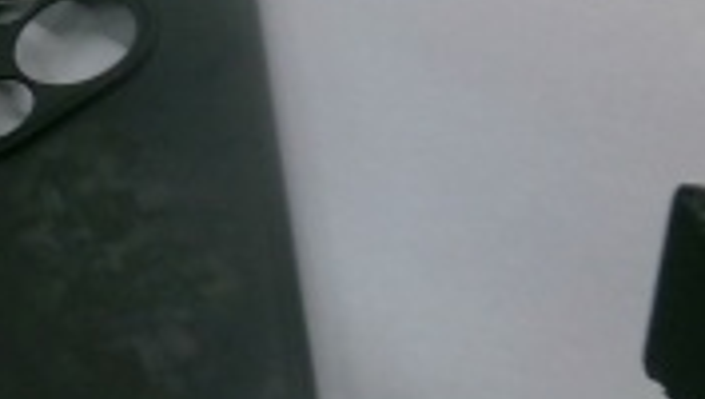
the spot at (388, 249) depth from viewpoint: 17.5 centimeters
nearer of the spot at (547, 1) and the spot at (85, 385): The spot at (85, 385)
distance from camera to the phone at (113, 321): 15.6 centimeters
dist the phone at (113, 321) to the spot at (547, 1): 12.4 centimeters
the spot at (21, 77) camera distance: 18.8 centimeters
